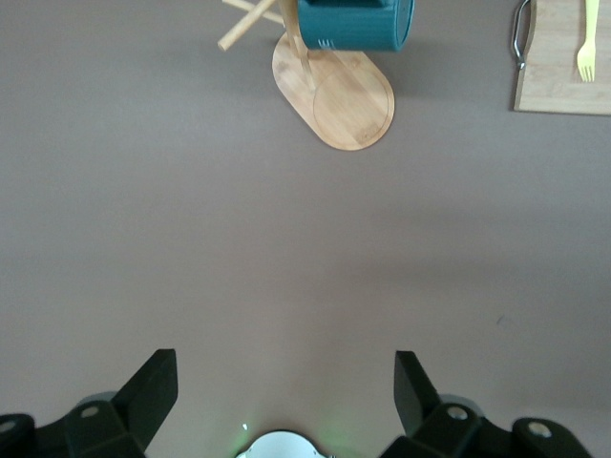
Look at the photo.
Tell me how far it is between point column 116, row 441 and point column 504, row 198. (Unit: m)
0.658 m.
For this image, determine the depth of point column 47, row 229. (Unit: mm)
646 mm.
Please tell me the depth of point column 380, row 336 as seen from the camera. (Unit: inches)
26.5 in.
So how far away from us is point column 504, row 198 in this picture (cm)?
61.7 cm.
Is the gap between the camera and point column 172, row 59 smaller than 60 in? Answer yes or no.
Yes.
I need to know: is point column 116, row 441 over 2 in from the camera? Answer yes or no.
Yes.
